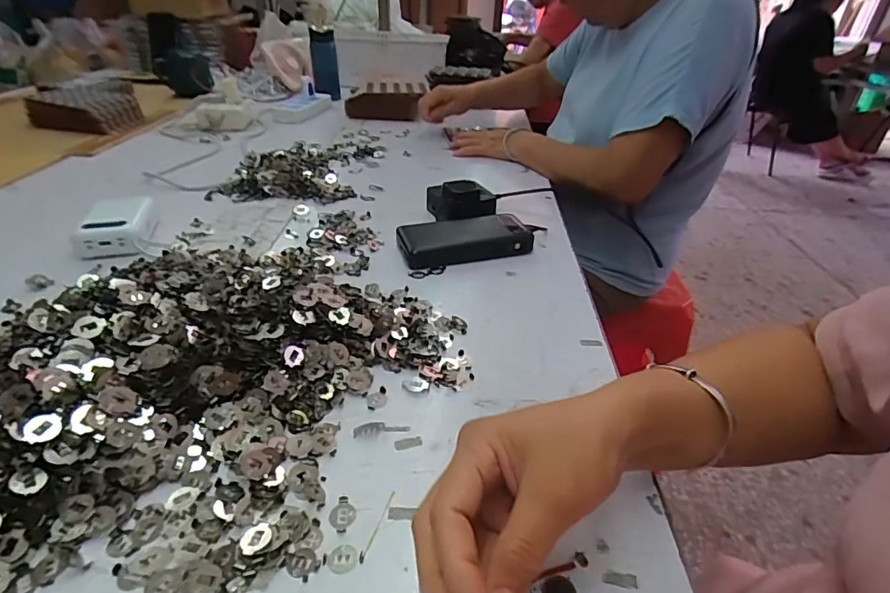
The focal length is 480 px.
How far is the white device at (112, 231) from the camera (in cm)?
57.0
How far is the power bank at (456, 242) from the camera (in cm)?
57.8
